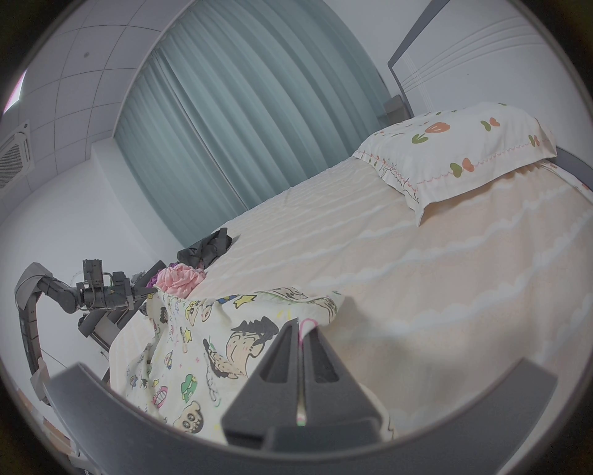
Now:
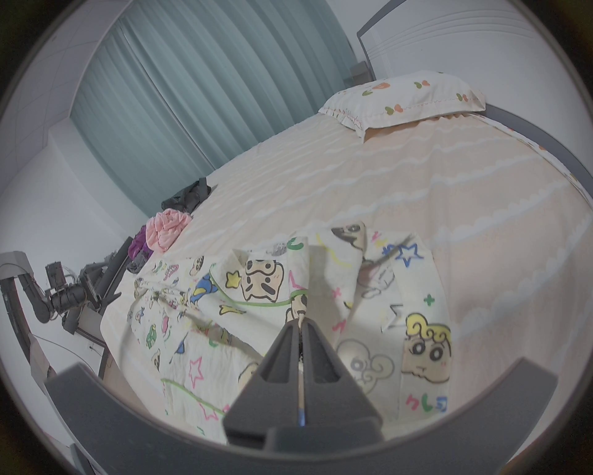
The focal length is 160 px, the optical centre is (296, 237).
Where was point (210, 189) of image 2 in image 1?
[231, 241]
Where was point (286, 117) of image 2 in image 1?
[319, 161]
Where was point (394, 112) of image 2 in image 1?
[463, 171]
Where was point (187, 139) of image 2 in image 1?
[221, 178]
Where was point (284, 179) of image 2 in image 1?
[299, 273]
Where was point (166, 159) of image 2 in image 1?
[201, 194]
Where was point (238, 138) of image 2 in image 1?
[270, 180]
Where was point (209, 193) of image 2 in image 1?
[229, 247]
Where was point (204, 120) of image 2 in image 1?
[238, 160]
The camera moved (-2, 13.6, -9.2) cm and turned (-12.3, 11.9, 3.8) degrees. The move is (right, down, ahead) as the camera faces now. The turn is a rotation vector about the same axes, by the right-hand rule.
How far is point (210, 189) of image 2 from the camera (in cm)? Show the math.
Same point in image 1: (231, 241)
Lens distortion: too large to triangulate
Depth by eye ≈ 71.4 cm
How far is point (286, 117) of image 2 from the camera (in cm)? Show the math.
Same point in image 1: (319, 161)
Lens distortion: too large to triangulate
Depth by eye ≈ 120.0 cm
